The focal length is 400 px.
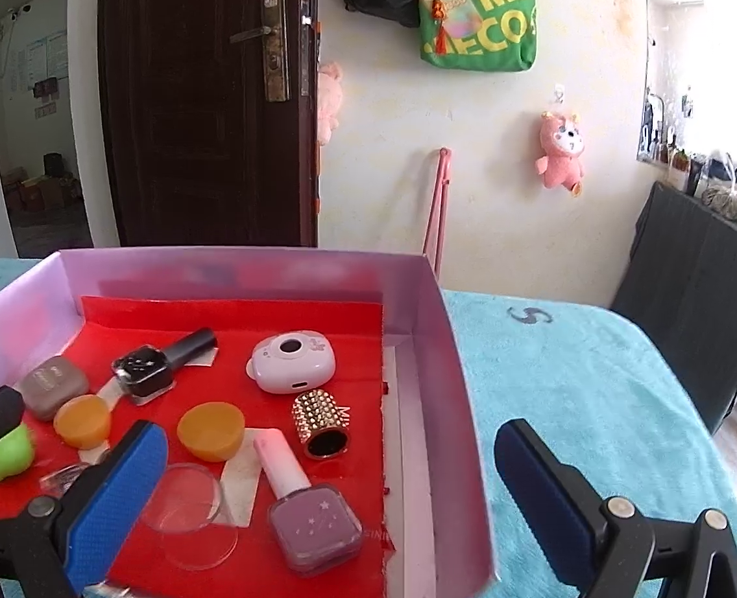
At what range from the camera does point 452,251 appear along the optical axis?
1.262 metres

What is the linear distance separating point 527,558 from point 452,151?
3.698 ft

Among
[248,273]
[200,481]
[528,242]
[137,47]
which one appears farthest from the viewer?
[528,242]

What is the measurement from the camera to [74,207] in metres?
3.174

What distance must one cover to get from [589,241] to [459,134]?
0.577 meters

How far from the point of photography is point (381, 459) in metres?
0.197

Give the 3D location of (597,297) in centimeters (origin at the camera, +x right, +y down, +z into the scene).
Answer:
(85.7, -1.2, 131.1)

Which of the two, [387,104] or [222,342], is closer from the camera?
[222,342]

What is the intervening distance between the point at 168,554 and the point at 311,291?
0.636ft

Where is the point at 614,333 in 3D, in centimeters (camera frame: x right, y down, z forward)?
(23.2, 3.0, 32.1)

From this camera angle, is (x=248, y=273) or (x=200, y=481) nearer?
(x=200, y=481)

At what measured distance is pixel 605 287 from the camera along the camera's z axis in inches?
50.75

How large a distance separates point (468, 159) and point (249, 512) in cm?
114.3

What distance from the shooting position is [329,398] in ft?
0.670

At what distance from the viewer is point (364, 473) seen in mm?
189

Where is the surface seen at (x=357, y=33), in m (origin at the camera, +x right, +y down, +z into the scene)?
(-0.014, -0.756, 0.948)

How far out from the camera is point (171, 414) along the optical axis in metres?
0.212

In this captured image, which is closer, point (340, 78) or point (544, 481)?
point (544, 481)

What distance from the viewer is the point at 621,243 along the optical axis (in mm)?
1198

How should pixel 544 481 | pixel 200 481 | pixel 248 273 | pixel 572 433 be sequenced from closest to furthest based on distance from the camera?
pixel 544 481 < pixel 200 481 < pixel 572 433 < pixel 248 273

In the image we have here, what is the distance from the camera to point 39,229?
2.706 m

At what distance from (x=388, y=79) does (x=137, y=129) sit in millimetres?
765

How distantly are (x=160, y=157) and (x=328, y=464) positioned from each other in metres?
1.104
